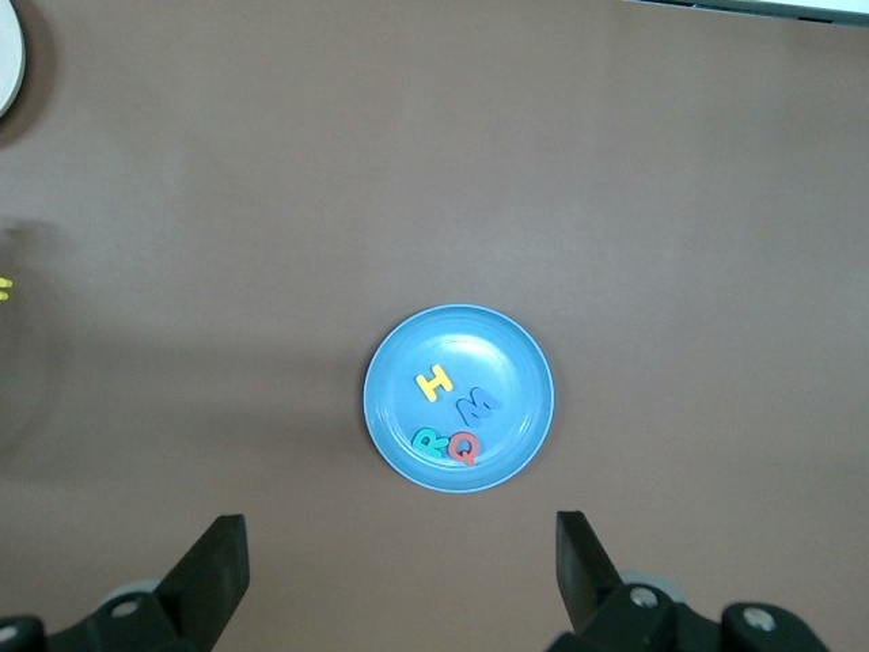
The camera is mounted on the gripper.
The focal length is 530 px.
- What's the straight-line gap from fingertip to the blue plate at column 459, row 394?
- 398 millimetres
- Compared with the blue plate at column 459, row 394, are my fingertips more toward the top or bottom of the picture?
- bottom
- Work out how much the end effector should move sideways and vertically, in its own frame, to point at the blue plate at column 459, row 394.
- right: 38 millimetres and down: 57 millimetres
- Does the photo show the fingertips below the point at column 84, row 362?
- yes
